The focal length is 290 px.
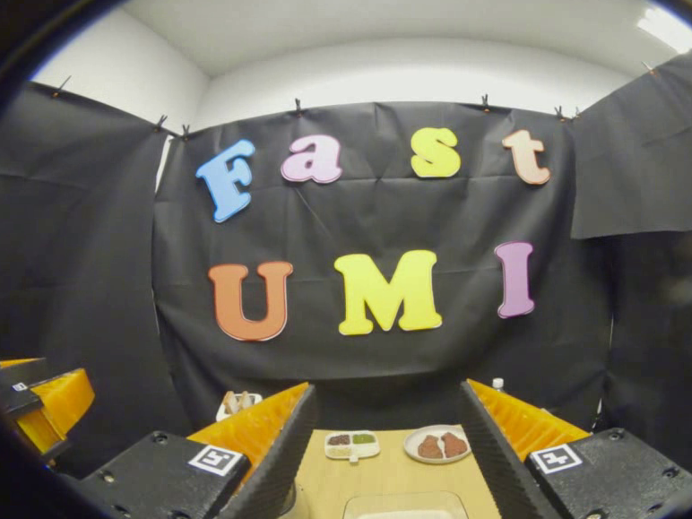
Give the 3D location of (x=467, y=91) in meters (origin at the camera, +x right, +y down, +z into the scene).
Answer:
(0.618, -1.062, 1.229)

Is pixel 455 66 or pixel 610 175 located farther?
pixel 455 66

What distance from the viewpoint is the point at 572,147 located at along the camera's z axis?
1003 millimetres

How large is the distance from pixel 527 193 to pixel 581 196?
24.6 centimetres

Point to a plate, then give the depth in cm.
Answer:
(440, 444), 63.2 cm

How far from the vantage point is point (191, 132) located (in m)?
1.052

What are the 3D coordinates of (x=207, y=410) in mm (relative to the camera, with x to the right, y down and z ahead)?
(-545, 619, 854)

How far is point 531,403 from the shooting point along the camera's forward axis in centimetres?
84.0

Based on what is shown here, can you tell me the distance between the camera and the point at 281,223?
1.031 metres

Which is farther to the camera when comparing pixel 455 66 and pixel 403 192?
pixel 455 66

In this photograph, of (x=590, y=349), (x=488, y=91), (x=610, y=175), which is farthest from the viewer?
(x=488, y=91)

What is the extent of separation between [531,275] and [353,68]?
1.616 meters

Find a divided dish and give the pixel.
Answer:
[351, 444]

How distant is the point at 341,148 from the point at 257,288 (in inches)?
26.87

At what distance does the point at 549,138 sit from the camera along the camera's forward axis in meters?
1.038

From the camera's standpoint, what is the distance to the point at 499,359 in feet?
2.958

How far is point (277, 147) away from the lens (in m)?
1.084

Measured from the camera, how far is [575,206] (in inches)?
35.30

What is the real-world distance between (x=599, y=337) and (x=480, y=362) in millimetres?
563
